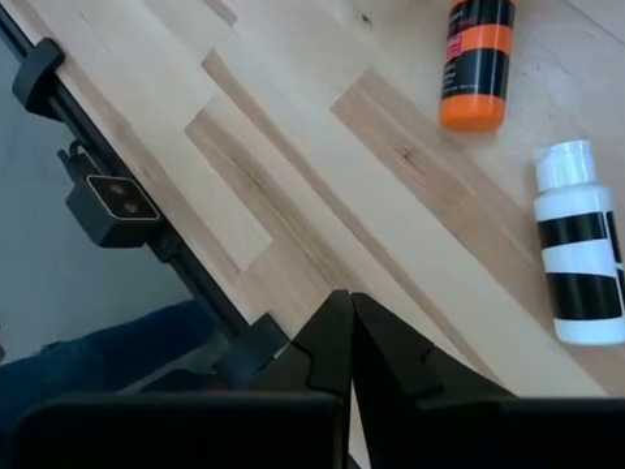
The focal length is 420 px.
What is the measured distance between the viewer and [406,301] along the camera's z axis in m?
0.259

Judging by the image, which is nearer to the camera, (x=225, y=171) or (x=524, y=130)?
(x=524, y=130)

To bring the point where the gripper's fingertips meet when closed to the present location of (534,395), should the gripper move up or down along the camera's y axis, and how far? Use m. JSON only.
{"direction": "down", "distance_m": 0.071}

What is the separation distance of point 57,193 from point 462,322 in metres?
1.593

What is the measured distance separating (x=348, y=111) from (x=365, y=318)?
0.210 metres

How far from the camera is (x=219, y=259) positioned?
0.304 meters

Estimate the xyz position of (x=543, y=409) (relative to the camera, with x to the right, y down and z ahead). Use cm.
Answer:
(1.9, 1.5, 3.5)

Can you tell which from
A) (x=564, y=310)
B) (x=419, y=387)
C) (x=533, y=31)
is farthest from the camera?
(x=533, y=31)

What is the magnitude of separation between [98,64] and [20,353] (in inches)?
63.11

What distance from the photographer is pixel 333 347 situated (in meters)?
0.074

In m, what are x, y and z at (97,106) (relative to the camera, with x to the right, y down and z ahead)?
(-0.177, -0.105, 0.345)

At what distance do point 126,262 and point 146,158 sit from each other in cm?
115.9

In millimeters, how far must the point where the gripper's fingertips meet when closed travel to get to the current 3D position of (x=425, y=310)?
160

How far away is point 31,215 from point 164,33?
4.952 feet

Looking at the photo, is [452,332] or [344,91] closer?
[452,332]

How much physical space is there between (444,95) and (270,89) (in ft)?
0.402

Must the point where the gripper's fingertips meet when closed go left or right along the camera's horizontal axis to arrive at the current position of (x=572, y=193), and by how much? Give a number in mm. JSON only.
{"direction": "right", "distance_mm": 114}

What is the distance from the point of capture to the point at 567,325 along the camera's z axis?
0.680 feet

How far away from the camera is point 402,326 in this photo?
8.3cm

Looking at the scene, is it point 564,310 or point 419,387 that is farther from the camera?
point 564,310

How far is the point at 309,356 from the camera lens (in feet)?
0.229

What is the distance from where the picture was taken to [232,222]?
30.1 centimetres

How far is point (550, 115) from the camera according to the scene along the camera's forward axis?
234 mm

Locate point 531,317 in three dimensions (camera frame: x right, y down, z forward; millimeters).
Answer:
(123, 46, 236)

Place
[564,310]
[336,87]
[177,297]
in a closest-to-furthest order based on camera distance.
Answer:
[564,310] → [336,87] → [177,297]

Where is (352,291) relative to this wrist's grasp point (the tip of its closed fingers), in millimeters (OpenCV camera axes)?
(15, 17, 162)

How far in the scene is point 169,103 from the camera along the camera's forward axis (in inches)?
12.63
